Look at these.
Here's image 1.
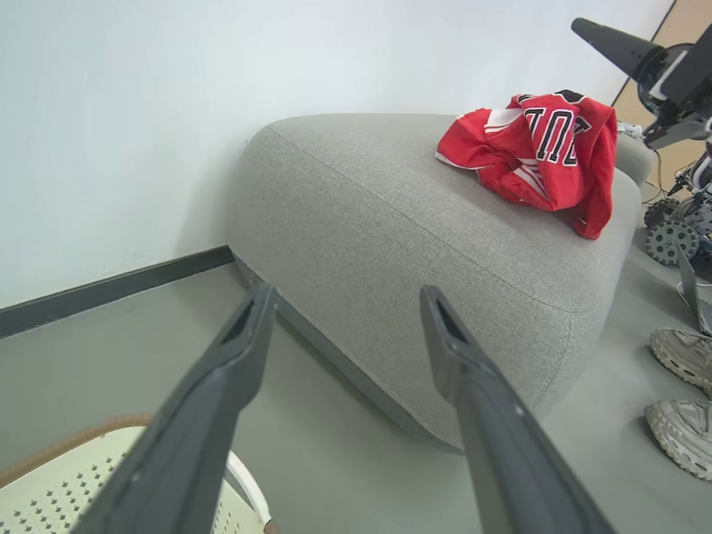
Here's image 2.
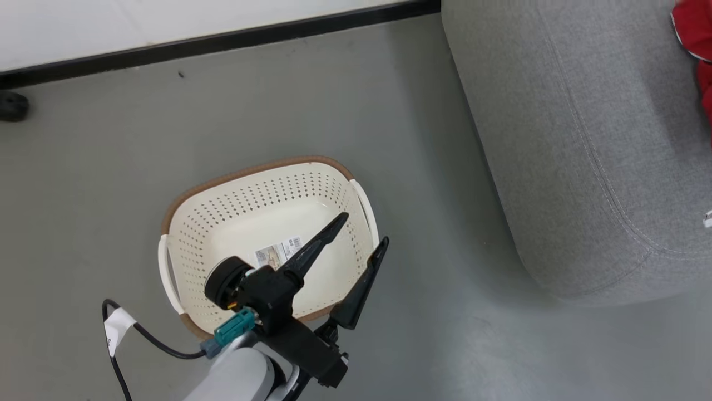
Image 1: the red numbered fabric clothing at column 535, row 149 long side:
0.190 m
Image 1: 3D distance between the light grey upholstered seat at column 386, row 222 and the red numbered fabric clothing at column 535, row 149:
0.184 m
